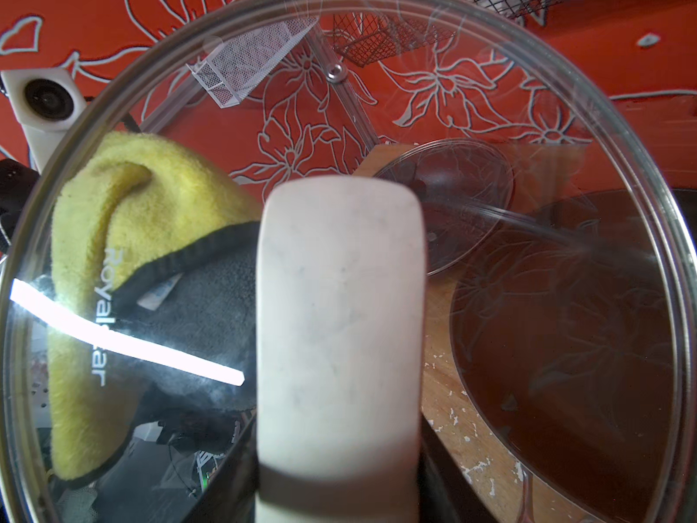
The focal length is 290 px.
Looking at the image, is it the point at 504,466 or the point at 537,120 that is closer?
the point at 504,466

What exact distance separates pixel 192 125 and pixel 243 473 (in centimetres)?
75.3

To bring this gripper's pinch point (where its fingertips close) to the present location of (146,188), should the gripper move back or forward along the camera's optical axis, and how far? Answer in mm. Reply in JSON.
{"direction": "forward", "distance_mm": 45}

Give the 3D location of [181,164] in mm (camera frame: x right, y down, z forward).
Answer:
(-86, -47, 146)

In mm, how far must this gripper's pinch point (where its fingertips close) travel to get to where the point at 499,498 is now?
334

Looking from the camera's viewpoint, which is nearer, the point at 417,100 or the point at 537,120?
the point at 537,120

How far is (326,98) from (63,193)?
2.684ft

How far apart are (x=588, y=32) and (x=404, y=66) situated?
1.127 ft

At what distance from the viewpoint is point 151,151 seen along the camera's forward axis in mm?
144

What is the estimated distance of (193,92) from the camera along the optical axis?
634mm

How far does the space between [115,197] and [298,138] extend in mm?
750

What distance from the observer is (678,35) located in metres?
0.37

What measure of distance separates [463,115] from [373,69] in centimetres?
25.5

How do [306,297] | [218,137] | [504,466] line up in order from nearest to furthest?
[306,297] → [504,466] → [218,137]

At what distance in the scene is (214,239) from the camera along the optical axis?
5.45 inches

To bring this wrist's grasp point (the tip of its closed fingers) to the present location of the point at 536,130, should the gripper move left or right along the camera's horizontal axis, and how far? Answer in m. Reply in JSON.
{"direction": "right", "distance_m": 0.363}

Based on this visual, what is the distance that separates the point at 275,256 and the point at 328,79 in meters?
0.89

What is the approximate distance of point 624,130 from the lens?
130mm

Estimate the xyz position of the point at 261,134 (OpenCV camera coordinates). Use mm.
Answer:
(-231, -314, 756)

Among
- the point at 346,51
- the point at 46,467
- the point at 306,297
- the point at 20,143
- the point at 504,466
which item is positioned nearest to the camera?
the point at 306,297

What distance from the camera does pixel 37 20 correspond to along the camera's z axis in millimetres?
475

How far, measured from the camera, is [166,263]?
13.7 centimetres

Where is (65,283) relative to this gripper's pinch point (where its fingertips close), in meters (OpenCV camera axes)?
(-0.125, -0.039, 0.032)

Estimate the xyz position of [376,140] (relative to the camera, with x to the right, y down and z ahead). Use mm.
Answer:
(88, -362, 932)

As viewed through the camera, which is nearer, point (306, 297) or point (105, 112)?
point (306, 297)

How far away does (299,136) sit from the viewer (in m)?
0.82

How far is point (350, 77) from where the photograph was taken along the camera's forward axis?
803mm
